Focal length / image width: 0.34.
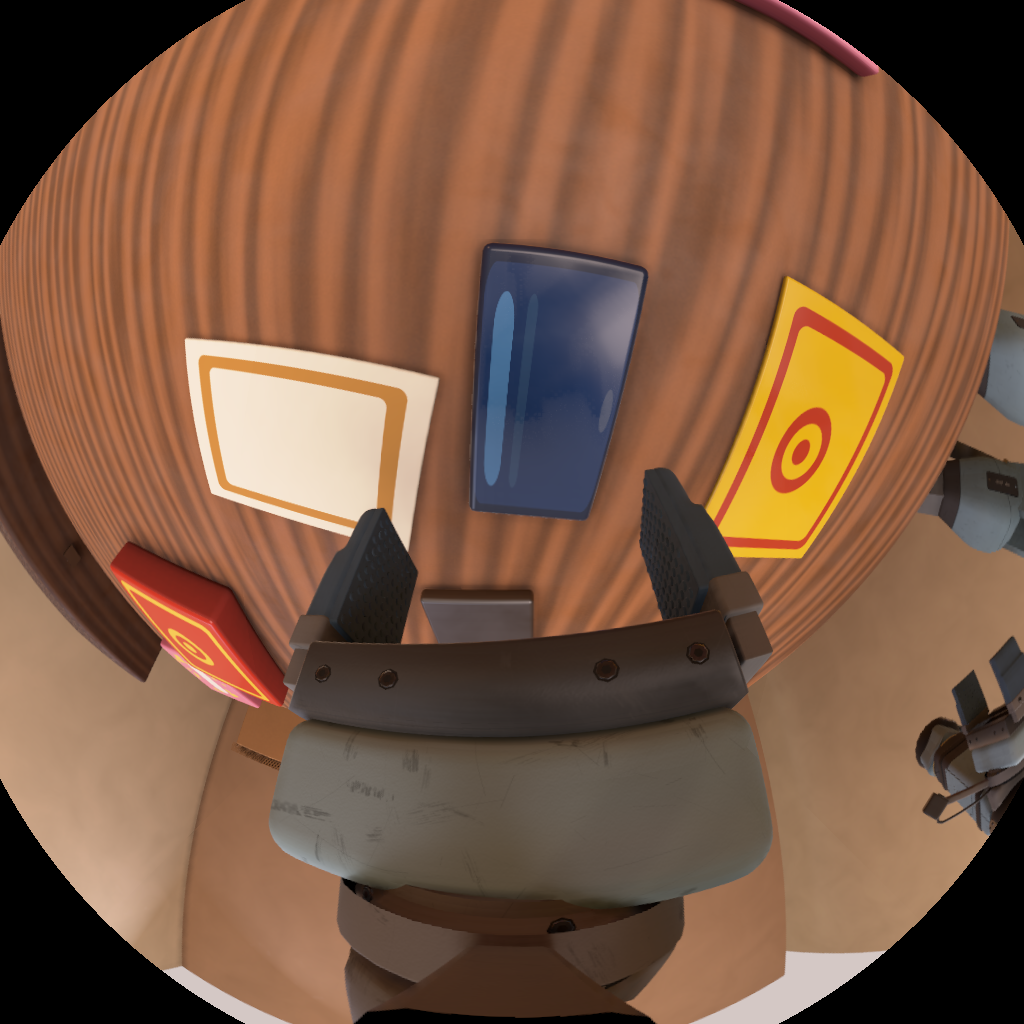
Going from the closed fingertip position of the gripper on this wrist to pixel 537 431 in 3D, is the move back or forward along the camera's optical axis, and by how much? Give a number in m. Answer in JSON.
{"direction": "forward", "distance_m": 0.041}

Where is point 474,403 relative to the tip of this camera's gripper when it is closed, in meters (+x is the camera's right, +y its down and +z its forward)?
(-0.020, -0.059, 0.033)

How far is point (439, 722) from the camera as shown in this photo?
5.4 centimetres

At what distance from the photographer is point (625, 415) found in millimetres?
173

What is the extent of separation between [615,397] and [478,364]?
6.7 centimetres

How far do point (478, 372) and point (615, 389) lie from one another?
0.066 meters

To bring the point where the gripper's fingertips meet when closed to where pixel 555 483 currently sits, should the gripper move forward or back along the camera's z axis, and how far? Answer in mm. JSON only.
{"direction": "forward", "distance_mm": 61}

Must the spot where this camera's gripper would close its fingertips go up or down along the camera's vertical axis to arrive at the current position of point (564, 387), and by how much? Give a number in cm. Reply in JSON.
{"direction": "up", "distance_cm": 6.5}

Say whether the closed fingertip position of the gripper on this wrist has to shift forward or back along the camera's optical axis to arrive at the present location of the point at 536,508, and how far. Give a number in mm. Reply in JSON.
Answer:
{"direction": "forward", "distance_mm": 72}

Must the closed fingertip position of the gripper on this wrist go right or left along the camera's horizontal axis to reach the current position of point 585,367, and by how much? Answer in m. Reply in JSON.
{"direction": "right", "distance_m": 0.032}

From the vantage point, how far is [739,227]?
0.101 meters

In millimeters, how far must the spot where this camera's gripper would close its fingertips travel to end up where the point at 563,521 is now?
95

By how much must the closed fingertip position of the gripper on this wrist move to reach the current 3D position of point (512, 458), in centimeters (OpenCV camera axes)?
(-0.2, -3.4, 5.1)

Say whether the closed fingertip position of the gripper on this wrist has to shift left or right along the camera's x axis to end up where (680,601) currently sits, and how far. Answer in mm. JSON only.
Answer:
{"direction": "right", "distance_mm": 45}

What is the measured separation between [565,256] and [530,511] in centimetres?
13.9

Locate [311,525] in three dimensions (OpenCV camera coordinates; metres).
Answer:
(-0.147, 0.010, 0.227)

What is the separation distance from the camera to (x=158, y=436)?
6.91 inches

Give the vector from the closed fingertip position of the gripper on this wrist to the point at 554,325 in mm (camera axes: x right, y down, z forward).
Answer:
(17, -88, 6)

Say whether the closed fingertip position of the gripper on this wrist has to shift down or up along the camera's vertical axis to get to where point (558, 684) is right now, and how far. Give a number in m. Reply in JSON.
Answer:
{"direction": "down", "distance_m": 0.025}

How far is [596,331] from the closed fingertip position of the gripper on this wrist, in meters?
0.094
